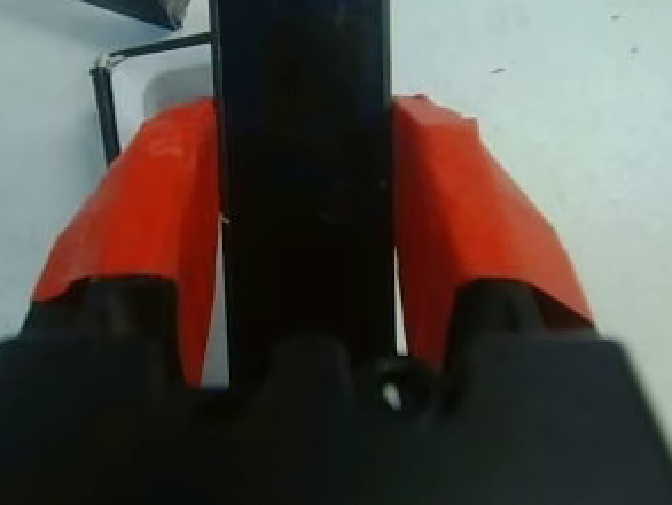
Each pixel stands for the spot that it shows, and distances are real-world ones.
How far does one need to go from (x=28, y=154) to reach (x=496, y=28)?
0.407 ft

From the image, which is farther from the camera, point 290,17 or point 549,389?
point 290,17

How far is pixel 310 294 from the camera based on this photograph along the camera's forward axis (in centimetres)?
11.9

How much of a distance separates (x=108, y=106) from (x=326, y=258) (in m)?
0.064

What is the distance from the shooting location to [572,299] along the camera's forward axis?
0.253 ft

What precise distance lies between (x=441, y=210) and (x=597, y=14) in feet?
0.397

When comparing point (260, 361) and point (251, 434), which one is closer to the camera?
point (251, 434)

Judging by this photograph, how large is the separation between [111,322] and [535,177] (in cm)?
12.6

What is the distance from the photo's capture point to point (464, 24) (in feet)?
0.581

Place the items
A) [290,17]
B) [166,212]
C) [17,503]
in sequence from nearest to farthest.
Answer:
[17,503] → [166,212] → [290,17]

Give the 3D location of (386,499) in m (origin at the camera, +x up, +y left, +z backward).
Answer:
(-0.018, -0.004, -0.052)

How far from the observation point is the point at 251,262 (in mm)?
117

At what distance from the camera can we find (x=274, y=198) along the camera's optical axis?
0.114 m

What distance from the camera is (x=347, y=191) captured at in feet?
0.375

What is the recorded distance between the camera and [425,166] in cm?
9.7

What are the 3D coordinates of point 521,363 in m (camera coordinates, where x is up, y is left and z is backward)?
(-0.010, -0.016, -0.063)

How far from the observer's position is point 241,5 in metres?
0.105

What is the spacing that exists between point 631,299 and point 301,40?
10.5cm

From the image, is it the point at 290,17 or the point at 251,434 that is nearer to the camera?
the point at 251,434

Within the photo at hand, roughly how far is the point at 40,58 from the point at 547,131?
131mm

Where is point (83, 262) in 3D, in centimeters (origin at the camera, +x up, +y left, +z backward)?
(-0.1, 2.9, -7.7)

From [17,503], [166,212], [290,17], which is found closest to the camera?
[17,503]

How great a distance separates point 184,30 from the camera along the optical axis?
0.172m
